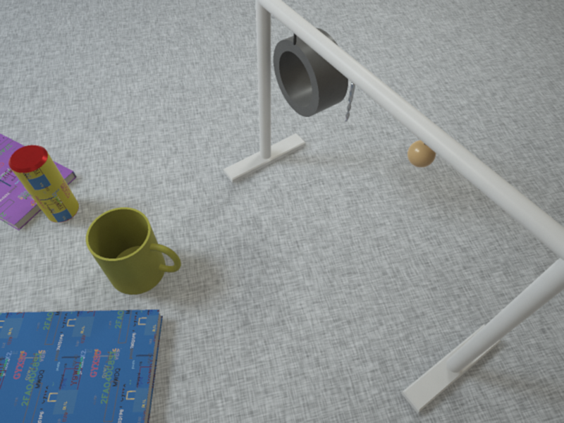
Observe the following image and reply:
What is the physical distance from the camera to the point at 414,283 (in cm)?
67.5

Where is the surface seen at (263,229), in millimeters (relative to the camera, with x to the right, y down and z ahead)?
(-31, 29, 726)

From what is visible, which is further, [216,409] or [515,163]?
[515,163]

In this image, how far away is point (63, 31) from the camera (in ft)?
3.36

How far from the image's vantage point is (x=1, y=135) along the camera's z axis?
81.1cm

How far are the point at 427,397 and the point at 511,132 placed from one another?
55.7 cm

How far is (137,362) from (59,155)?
1.435 feet

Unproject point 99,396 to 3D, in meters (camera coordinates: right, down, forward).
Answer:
(-0.228, 0.230, 0.551)

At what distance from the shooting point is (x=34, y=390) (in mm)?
554

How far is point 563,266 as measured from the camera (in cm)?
35.7

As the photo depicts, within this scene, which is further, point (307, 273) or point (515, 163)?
point (515, 163)

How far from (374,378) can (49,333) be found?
17.35 inches

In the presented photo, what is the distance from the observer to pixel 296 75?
63.2 cm

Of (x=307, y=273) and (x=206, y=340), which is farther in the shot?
(x=307, y=273)

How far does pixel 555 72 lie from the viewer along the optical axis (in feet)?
3.20

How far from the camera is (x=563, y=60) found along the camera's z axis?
100.1 cm

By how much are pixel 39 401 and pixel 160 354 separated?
0.15 metres
